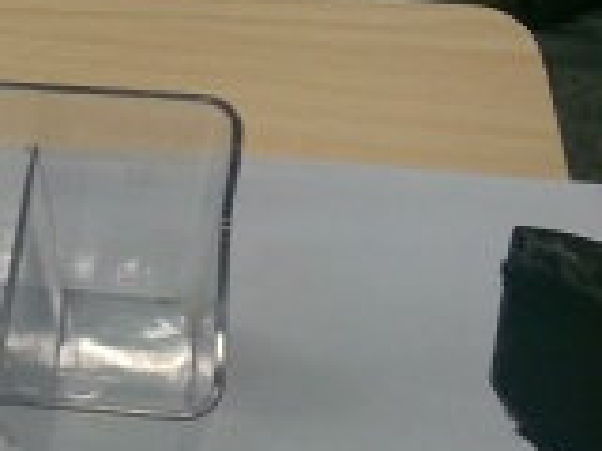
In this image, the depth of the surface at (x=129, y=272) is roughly 0.235 meters.
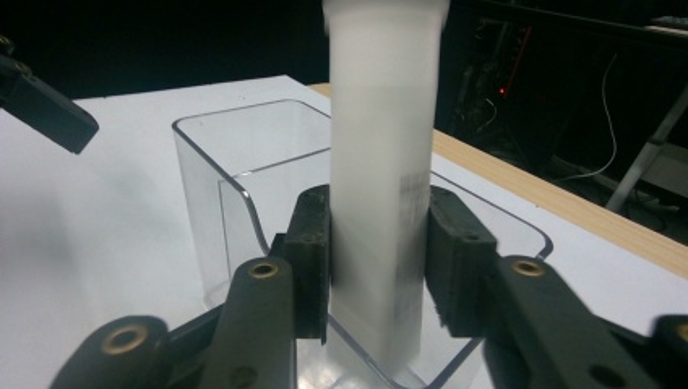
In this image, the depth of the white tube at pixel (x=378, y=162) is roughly 0.082 meters.
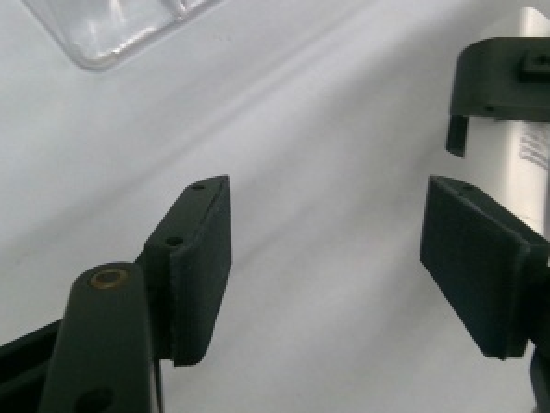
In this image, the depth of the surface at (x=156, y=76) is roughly 0.157 meters.
